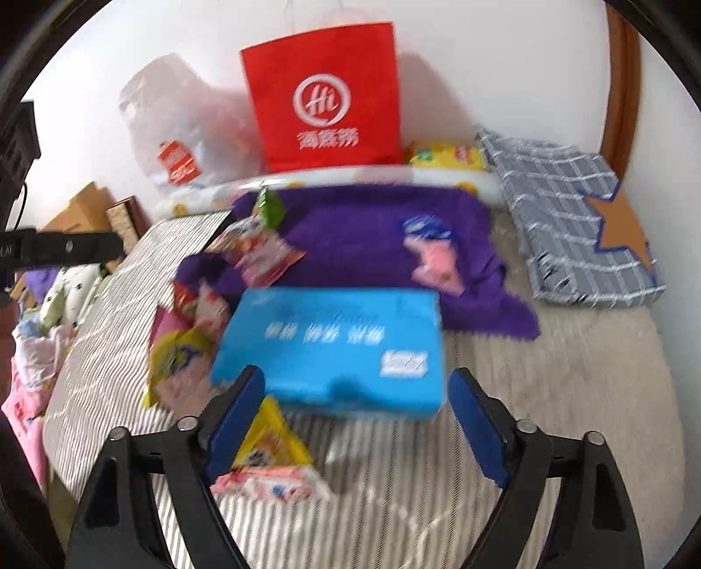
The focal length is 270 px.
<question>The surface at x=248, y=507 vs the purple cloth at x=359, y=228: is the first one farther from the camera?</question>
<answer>no</answer>
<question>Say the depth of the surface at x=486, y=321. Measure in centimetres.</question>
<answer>21.6</answer>
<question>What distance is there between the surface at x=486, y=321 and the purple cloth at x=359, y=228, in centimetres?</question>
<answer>19.5</answer>
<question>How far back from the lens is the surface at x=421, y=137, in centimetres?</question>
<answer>43.7</answer>
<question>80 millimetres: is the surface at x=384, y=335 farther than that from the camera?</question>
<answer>yes</answer>
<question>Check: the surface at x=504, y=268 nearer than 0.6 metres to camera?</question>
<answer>yes</answer>
